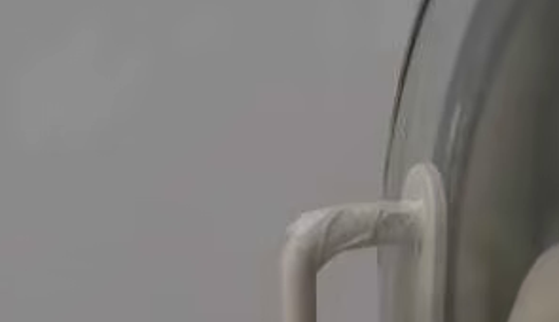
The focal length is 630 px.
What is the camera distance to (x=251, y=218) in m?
0.442

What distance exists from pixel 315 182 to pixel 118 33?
175mm

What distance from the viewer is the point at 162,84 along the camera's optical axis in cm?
44.6

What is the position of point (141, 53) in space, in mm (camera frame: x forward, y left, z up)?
(446, 98, 75)

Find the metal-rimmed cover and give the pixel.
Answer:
[455, 156]

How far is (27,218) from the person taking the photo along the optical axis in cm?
41.8

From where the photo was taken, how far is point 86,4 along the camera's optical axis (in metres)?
0.442

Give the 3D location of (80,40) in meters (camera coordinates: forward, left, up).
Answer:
(0.438, 0.139, 0.083)

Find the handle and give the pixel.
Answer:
(300,290)

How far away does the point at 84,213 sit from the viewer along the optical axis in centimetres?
42.4

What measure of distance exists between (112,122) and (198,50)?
0.080m

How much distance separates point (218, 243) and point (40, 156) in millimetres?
136

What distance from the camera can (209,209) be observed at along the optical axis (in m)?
0.438

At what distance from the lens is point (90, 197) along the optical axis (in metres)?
0.426

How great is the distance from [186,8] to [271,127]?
10.4 cm

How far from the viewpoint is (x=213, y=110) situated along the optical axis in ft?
1.480
